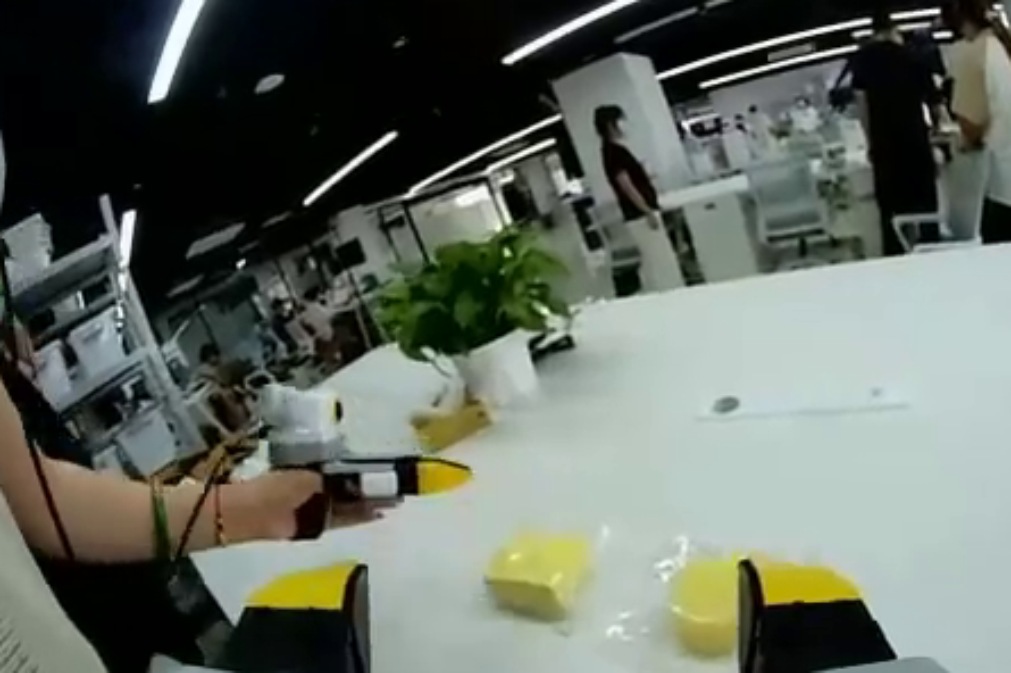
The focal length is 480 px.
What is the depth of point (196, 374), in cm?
465.8
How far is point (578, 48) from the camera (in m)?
4.921
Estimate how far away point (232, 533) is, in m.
0.344
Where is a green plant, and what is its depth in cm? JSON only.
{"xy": [482, 292], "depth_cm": 84.2}
